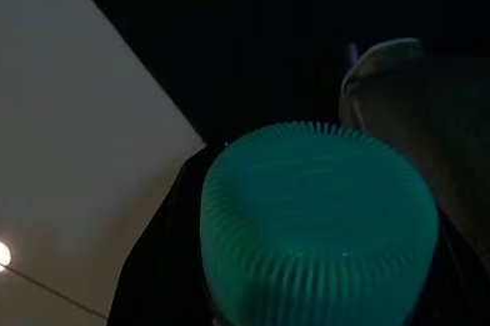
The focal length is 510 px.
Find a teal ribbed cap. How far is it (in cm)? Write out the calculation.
Pixel: (320, 219)
Endpoints: (202, 236), (433, 250)
Size in the image = √((433 − 202)² + (250 − 236)²) = 231 px
True size ≈ 3.1 cm
Distance = focal length × true size ÷ size in the image = 510 × 3.1 ÷ 231 = 6.8 cm
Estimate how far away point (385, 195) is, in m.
0.069
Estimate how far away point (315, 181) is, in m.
0.069
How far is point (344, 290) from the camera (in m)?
0.060
